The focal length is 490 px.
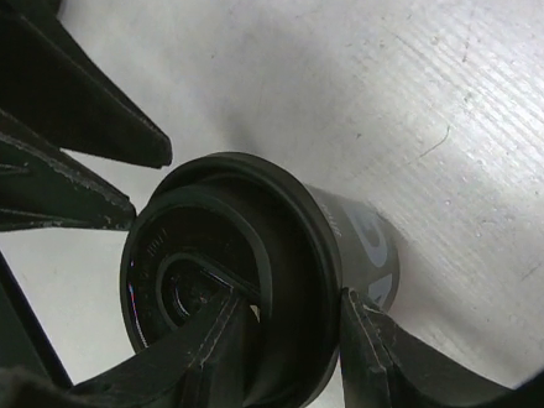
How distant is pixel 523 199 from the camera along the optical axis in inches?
7.81

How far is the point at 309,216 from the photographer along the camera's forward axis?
14.3 centimetres

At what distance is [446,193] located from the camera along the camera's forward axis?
0.215 metres

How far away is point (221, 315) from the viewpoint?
0.117 m

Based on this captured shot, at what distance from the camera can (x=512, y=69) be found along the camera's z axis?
20.2 cm

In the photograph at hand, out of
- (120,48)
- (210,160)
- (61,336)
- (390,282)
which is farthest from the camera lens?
(61,336)

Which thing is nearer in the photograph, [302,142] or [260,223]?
[260,223]

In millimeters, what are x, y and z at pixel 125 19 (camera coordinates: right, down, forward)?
(-97, -122, 331)

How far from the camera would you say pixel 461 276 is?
0.210m

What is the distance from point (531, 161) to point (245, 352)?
0.145 meters

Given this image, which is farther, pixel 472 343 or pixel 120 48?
pixel 120 48

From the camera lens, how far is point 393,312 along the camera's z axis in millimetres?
227

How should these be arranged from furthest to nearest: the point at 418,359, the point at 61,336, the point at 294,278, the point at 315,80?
the point at 61,336, the point at 315,80, the point at 294,278, the point at 418,359

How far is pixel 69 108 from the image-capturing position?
180 millimetres

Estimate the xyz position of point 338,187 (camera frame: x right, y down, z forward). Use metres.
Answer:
(0.034, -0.008, 0.245)

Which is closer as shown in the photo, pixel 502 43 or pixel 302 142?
pixel 502 43

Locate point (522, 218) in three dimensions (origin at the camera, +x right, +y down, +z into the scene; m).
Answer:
(0.105, 0.006, 0.198)

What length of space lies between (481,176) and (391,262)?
5.5 centimetres

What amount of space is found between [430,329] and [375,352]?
13.9 cm

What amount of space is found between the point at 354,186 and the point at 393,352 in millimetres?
156

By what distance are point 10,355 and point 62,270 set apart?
98 mm

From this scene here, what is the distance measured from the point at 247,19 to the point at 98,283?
201 millimetres

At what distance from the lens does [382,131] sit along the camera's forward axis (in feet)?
0.764
